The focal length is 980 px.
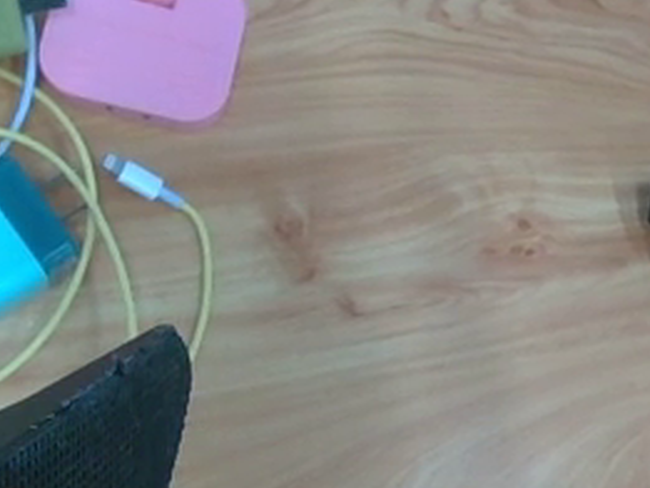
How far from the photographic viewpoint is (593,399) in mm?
367

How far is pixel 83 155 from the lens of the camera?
0.344m

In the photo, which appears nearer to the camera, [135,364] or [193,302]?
[135,364]

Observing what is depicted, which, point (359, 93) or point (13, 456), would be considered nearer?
point (13, 456)

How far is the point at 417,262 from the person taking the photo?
1.207ft

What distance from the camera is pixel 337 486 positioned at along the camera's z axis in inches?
13.57

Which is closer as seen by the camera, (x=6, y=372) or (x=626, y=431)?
(x=6, y=372)

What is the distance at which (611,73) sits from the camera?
40.1 cm

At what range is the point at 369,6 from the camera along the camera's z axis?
1.276 feet

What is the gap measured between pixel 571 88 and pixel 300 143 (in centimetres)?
11.7

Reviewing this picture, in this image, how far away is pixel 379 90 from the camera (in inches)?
15.01

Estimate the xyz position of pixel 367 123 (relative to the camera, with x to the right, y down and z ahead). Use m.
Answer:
(0.017, -0.047, 0.377)

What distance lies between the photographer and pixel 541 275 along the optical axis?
1.231 ft

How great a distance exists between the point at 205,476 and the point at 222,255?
0.252 ft

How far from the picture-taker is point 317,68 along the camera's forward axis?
379 millimetres

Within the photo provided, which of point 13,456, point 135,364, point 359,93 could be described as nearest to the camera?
point 13,456

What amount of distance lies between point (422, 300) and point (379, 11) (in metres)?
0.118

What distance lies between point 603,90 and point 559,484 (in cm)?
16.3

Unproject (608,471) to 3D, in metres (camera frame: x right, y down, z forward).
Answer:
(0.109, 0.087, 0.362)

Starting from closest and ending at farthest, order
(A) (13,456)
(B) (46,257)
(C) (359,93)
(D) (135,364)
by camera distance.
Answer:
1. (A) (13,456)
2. (D) (135,364)
3. (B) (46,257)
4. (C) (359,93)

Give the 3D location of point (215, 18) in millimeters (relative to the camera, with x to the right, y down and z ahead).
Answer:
(-38, -81, 356)

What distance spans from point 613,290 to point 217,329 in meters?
0.155

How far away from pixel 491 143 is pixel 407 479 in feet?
0.442
